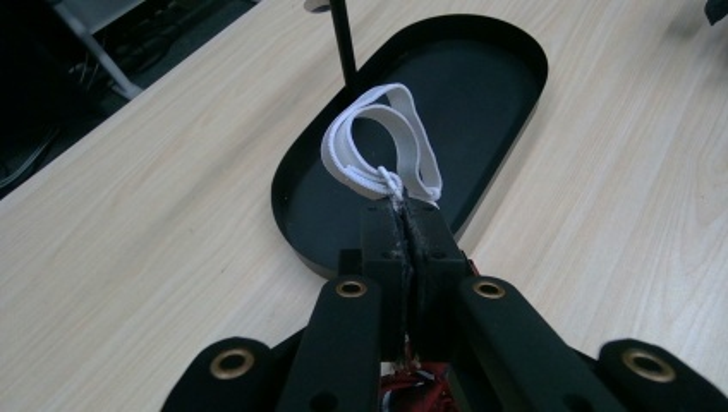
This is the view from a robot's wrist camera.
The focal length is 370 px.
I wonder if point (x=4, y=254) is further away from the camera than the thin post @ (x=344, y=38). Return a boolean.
True

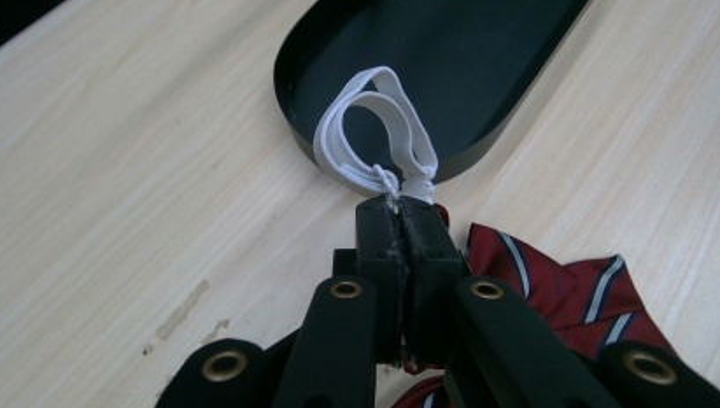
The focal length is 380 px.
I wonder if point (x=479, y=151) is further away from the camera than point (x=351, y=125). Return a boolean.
False

